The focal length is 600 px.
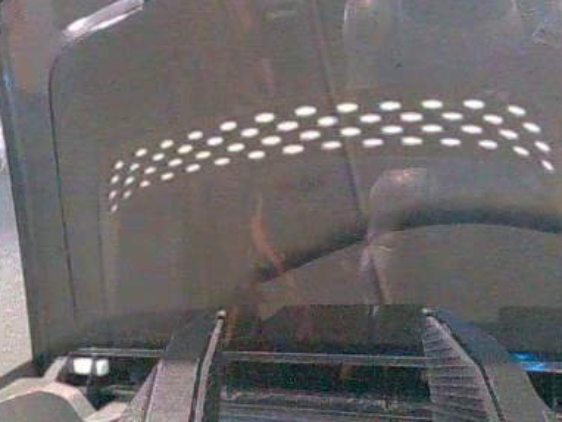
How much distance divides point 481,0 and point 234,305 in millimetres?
218

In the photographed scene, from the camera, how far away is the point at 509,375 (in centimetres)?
8.6

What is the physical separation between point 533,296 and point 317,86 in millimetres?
156

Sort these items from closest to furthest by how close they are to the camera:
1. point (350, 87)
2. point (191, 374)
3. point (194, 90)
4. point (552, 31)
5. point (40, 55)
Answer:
point (191, 374)
point (552, 31)
point (350, 87)
point (194, 90)
point (40, 55)

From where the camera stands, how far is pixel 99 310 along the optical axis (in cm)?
40.4

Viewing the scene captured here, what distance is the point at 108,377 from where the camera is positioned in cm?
39.1

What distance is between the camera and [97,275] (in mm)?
402

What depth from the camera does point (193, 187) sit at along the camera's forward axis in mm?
370

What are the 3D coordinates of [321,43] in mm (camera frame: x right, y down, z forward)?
(21, -89, 321)

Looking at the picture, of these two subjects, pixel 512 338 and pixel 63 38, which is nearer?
pixel 512 338

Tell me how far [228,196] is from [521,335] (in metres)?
0.181

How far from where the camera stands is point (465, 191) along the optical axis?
306 millimetres

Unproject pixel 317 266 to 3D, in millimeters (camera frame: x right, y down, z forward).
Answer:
(21, 33, 347)

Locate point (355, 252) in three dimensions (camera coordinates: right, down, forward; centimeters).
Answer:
(4.2, 2.3, 33.6)

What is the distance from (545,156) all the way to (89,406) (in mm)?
308

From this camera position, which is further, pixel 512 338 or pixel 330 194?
pixel 330 194

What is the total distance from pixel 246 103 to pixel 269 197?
5.6 centimetres

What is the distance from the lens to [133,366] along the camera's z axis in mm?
387

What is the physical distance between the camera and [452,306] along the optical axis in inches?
12.46

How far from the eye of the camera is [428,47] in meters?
0.301

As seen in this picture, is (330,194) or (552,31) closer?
(552,31)

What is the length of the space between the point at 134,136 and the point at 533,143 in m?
0.232

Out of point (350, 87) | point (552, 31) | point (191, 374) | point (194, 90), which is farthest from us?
point (194, 90)
